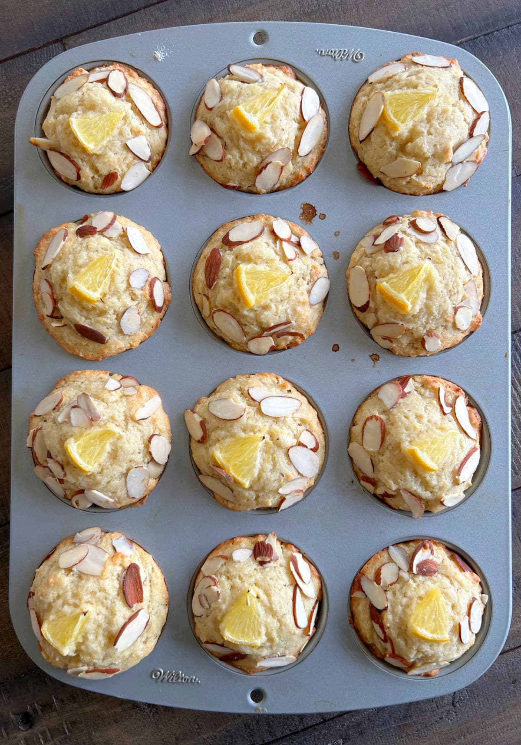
Q: The lemon wedge @ <245, 620> width?
A: 0.9 inches.
Q: narrower than 8 inches, the hole in muffin pan @ <478, 635>? Yes or no?
A: Yes.
Q: How far does the lemon wedge @ <245, 620> extend at its longest?
A: 1.2 inches.
